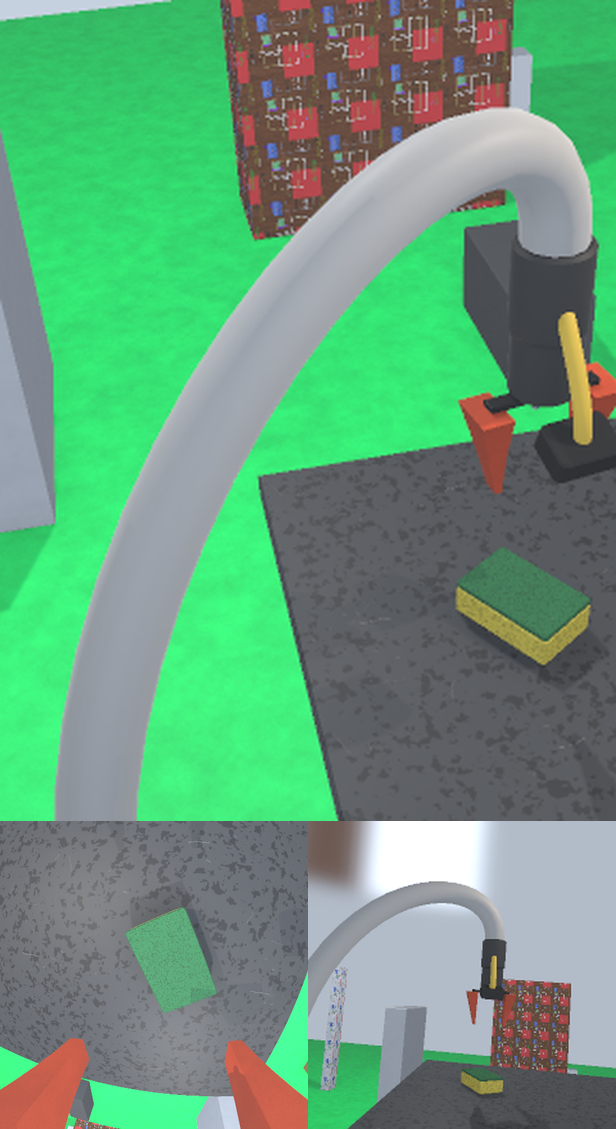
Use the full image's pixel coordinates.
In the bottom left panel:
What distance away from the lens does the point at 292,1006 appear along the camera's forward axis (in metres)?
0.234

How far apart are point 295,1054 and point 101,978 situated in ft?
5.307

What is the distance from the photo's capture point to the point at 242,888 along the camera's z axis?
0.191 meters

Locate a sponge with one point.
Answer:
[172, 959]

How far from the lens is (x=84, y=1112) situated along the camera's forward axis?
49.30 inches

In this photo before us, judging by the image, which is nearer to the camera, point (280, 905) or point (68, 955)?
point (280, 905)

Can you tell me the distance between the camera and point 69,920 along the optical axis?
0.222 meters

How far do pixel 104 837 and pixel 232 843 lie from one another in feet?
0.492

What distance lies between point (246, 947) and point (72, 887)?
0.226 meters

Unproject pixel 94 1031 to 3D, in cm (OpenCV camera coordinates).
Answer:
(-9.1, 8.4, 27.5)

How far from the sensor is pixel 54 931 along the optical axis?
0.749 ft

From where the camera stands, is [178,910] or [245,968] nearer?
[178,910]

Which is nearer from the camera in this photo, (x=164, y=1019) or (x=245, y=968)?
(x=245, y=968)

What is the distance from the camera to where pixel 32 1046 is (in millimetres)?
308

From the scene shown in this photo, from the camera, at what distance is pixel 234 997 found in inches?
9.35

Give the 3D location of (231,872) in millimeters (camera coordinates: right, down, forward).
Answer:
(86, -118, 186)

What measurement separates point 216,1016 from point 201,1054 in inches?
2.83

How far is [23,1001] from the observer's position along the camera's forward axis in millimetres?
272
